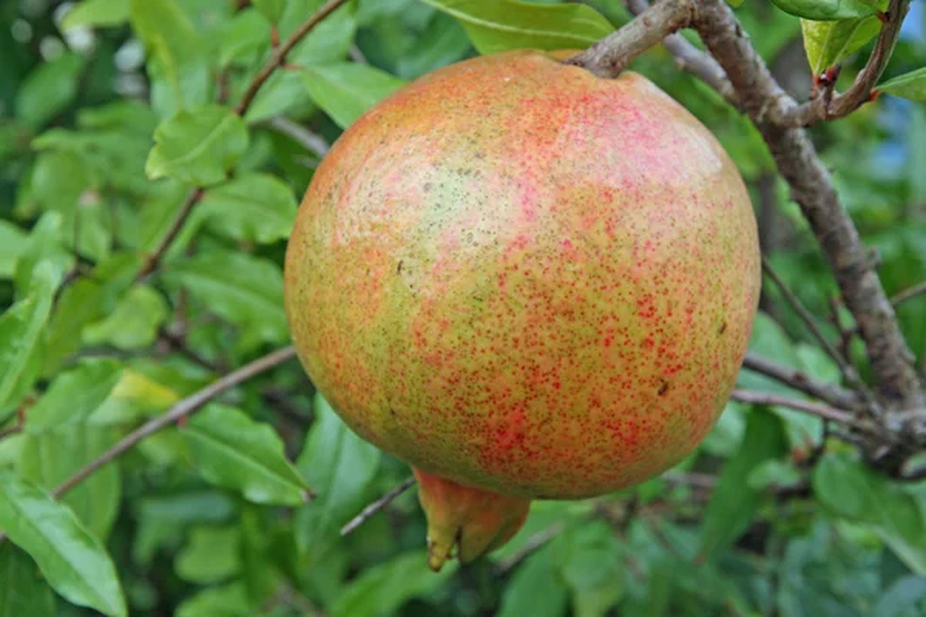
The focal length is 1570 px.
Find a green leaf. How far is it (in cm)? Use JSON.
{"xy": [332, 480], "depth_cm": 39.3}
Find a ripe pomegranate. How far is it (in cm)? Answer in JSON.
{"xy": [522, 287], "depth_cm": 28.3}
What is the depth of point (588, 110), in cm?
29.5
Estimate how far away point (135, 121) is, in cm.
51.8
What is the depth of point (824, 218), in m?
0.351
